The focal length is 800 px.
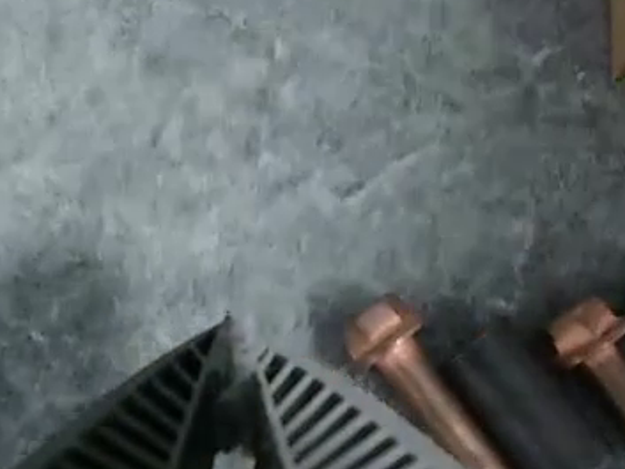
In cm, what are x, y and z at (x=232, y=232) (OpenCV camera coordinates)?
(-1.8, 0.0, 17.5)

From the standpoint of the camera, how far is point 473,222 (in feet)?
0.585

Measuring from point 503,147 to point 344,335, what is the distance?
0.057 m

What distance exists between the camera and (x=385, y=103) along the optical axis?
7.33 inches

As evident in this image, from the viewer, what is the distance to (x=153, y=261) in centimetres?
17.2

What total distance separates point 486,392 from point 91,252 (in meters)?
0.087

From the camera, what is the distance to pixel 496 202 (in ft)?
0.589

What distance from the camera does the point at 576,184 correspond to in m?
0.182

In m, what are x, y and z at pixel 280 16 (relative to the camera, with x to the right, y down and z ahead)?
(-0.008, -0.053, 0.192)

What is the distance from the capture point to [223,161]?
180 mm

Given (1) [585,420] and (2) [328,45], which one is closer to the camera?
(1) [585,420]

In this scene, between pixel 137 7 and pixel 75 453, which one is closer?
pixel 75 453

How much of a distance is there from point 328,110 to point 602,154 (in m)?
0.063

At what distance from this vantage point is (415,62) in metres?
0.190

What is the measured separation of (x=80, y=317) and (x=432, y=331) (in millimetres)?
75

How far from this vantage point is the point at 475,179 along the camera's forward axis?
0.595 ft

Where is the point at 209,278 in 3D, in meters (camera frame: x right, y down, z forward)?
(-0.022, 0.010, 0.172)

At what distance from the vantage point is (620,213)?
180mm

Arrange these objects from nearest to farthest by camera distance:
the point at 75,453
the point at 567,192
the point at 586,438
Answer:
the point at 75,453 → the point at 586,438 → the point at 567,192

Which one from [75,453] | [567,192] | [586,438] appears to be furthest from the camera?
[567,192]

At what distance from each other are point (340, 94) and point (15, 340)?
91 mm

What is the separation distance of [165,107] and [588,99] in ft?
0.322
